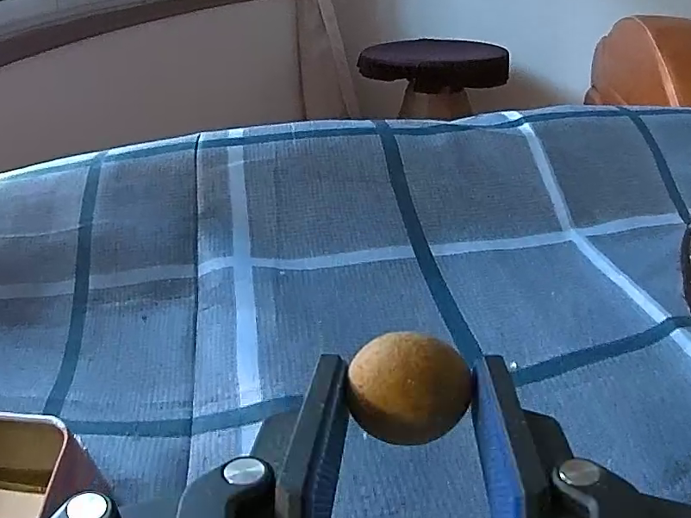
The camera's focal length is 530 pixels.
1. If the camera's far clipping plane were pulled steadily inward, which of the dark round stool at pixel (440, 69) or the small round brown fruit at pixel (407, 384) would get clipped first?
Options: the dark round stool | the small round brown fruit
the dark round stool
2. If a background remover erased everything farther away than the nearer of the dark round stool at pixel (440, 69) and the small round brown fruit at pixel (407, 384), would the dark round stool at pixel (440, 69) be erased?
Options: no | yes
yes
